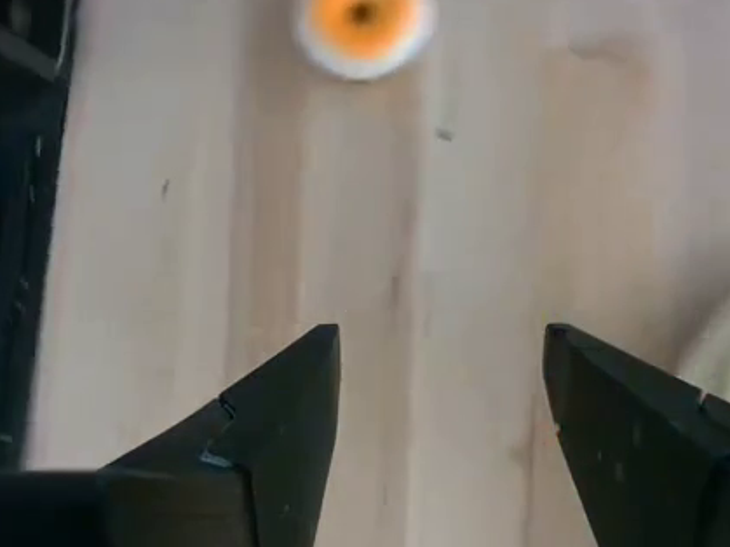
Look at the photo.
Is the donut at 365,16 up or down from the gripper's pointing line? up
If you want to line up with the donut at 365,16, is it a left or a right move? left
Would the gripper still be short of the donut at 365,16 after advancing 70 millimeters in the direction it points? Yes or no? yes
